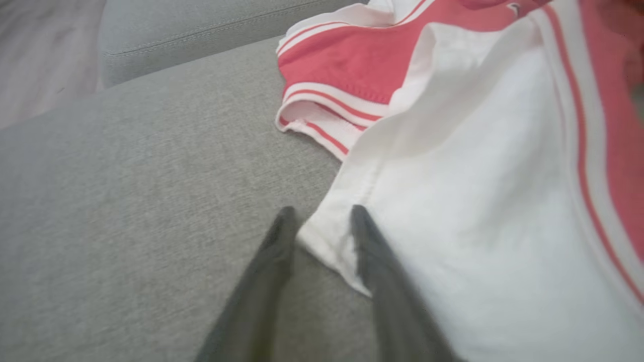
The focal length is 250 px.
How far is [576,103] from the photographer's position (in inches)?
3.41

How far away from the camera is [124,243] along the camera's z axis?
10.4 centimetres

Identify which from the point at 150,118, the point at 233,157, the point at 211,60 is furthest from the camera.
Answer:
the point at 211,60

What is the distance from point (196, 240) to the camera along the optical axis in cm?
10.1

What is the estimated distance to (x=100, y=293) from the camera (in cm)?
9.3

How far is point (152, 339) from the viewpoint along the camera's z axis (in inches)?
3.26

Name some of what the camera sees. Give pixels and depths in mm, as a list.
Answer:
- white panel (453, 200): 95 mm

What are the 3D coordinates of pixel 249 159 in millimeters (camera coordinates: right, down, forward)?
(-37, -16, 123)

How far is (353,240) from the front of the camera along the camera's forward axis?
0.09 meters

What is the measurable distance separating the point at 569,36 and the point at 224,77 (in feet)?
0.62

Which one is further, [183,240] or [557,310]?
[183,240]

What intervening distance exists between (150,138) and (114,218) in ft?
0.18

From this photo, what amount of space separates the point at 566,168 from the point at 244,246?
0.13m

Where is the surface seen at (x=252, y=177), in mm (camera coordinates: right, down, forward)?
(-33, -7, 117)

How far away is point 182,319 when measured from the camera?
0.09m

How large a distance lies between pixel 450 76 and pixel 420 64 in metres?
0.02

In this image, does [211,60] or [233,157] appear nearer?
[233,157]

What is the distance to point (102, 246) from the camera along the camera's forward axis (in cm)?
10.4
